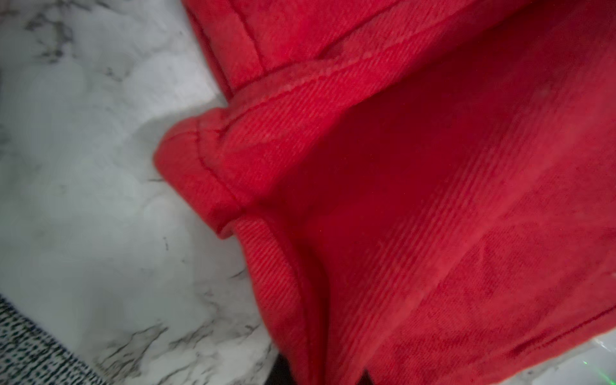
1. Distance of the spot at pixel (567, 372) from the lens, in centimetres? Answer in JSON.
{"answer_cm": 12.9}
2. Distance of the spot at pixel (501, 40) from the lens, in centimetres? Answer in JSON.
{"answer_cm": 6.5}
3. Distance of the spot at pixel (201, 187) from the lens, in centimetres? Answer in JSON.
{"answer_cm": 7.6}
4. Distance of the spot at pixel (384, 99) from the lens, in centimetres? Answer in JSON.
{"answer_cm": 7.5}
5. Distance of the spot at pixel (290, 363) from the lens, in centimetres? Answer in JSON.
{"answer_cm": 6.5}
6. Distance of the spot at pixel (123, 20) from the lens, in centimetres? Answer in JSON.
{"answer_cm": 7.2}
